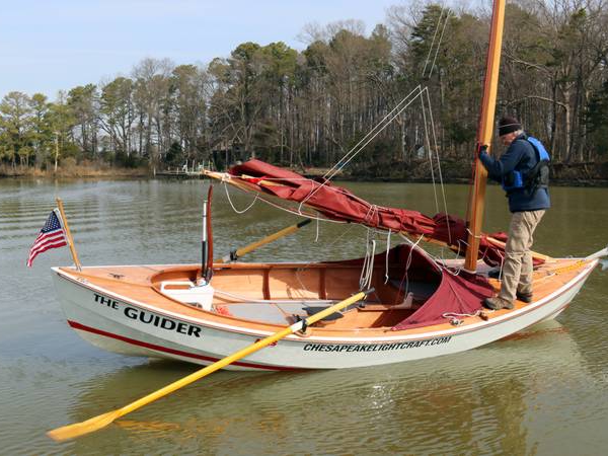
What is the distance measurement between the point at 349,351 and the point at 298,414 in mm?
1185

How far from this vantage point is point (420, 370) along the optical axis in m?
8.18

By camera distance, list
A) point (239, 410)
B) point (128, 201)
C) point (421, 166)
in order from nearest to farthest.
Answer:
point (239, 410)
point (128, 201)
point (421, 166)

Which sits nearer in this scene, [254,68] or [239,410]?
[239,410]

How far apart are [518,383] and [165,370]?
4.65 meters

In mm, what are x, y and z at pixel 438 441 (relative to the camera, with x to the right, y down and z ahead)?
(1421, 2259, 6447)

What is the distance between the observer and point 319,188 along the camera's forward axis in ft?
27.6

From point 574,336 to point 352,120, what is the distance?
221 feet

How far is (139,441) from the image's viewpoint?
6.32 metres

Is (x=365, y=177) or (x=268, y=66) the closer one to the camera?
(x=365, y=177)

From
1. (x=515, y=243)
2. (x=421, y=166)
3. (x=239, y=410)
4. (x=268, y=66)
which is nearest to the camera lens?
(x=239, y=410)

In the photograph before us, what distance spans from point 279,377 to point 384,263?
3210 mm

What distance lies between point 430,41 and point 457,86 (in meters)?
5.14

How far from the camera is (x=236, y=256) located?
9954 mm

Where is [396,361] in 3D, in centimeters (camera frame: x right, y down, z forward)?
(125, 179, 818)

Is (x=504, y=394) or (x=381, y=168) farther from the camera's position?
(x=381, y=168)

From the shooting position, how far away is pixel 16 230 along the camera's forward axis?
21621 mm

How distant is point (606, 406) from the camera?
7.24 meters

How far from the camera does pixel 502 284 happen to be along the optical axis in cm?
860

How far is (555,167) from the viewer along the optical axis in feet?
159

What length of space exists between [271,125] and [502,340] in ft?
233

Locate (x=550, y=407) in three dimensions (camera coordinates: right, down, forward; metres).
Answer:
(2.92, 2.13, 7.21)

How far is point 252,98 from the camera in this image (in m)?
78.1
